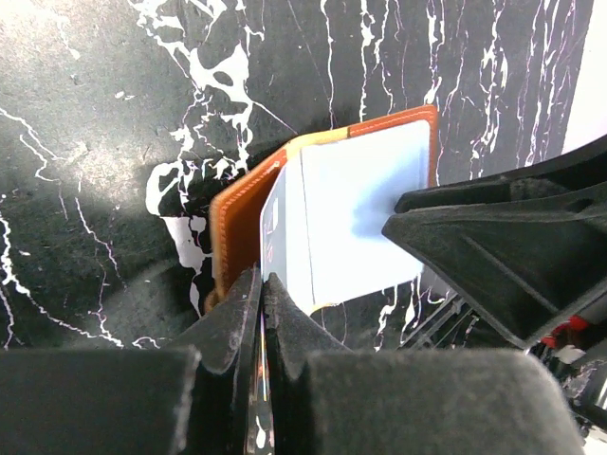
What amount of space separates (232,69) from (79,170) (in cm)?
7.2

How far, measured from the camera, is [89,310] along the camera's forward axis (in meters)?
0.144

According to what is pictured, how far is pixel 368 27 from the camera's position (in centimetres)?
21.5

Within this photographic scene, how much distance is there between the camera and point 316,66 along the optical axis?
0.195 m

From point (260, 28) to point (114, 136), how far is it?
0.248 ft

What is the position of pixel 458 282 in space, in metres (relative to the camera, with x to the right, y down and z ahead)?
(0.074, 0.026, 0.203)

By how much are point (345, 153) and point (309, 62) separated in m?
0.046

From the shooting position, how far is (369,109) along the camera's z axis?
234mm

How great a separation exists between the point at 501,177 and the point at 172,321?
167mm

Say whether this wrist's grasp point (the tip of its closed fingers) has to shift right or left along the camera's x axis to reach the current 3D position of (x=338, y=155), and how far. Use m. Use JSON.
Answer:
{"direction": "right", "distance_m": 0.033}

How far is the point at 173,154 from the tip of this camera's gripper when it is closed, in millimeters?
58

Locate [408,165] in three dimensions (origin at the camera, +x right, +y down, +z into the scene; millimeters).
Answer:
(55, -33, 223)

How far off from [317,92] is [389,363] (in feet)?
0.600

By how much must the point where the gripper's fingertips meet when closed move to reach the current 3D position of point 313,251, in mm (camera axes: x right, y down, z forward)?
(21, -6, 69)

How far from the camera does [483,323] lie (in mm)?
430

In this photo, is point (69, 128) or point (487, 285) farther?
point (487, 285)

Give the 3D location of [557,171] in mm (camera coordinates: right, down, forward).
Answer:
(111, -25, 190)

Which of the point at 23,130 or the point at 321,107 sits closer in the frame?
the point at 23,130

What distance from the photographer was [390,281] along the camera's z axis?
252 mm

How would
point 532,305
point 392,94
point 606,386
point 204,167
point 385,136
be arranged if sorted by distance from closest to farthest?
point 204,167 < point 532,305 < point 385,136 < point 392,94 < point 606,386

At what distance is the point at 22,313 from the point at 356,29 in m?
0.192

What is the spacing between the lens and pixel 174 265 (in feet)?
0.546

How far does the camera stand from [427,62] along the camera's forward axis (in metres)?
0.263

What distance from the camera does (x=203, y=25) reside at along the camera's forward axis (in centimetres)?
14.8

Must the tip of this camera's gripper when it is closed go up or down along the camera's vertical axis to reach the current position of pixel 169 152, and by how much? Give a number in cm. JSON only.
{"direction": "up", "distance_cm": 4.8}

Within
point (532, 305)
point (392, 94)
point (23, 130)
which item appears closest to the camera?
point (23, 130)

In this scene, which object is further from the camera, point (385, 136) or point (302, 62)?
point (385, 136)
